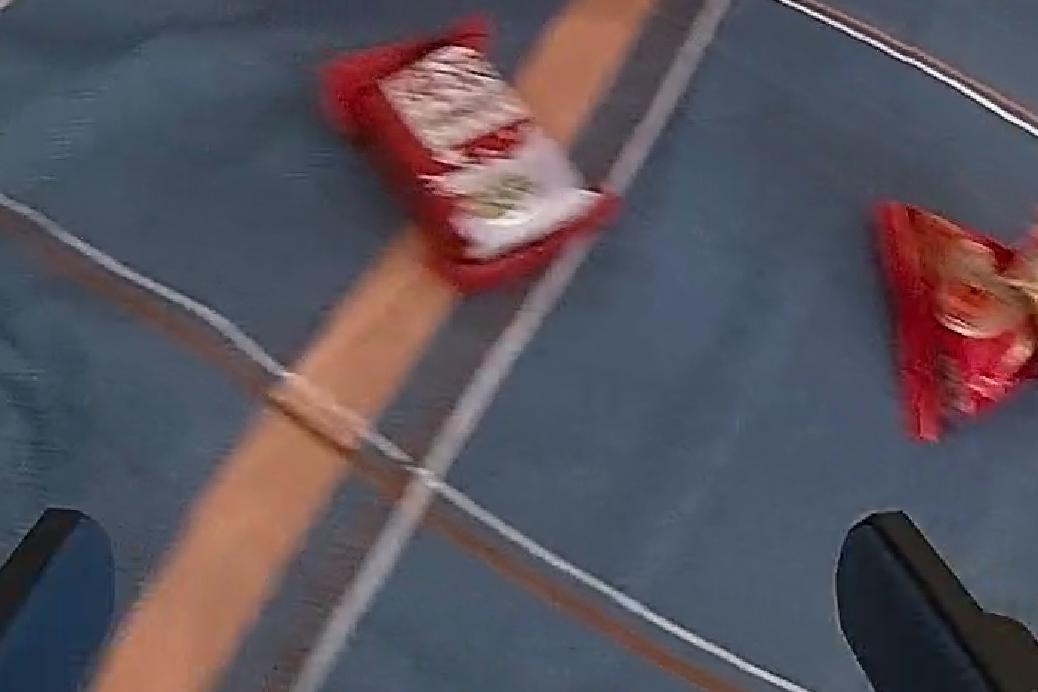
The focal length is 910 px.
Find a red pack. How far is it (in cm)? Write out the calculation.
Pixel: (493, 193)
Endpoints: (397, 192), (522, 102)
Apparent size = √((522 - 397)² + (192 - 102)²) = 154 px
Physical size ≈ 4.4 cm
Distance = focal length × physical size / apparent size = 910 × 4.4 / 154 = 26.0 cm
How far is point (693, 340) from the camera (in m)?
0.248
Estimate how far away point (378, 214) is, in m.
0.262
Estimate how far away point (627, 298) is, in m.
0.253
